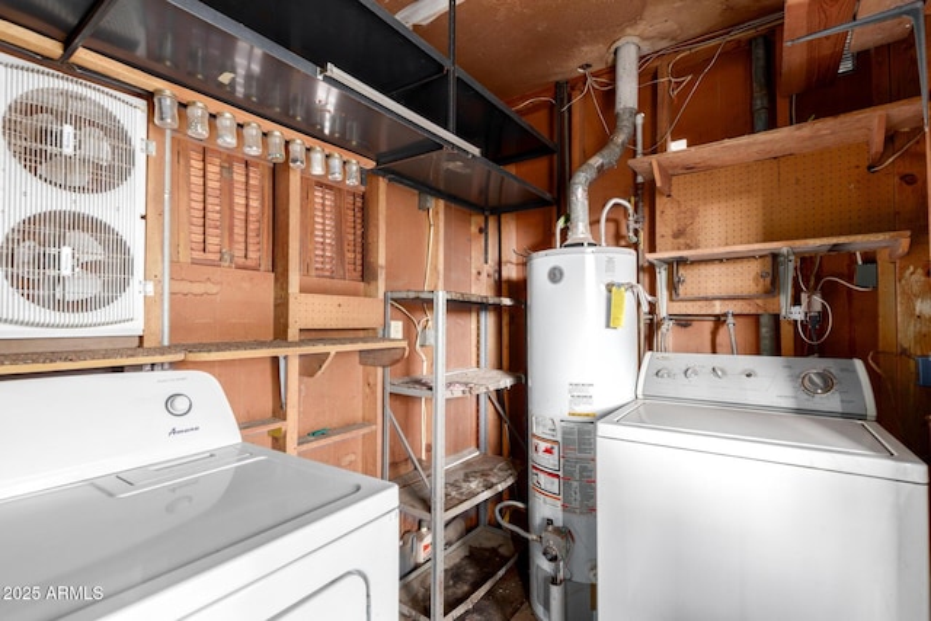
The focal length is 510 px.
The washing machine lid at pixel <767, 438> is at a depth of 3.8 feet.
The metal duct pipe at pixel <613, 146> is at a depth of 6.0 feet.
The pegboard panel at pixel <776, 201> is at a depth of 5.3 feet.
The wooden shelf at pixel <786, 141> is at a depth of 4.9 feet.
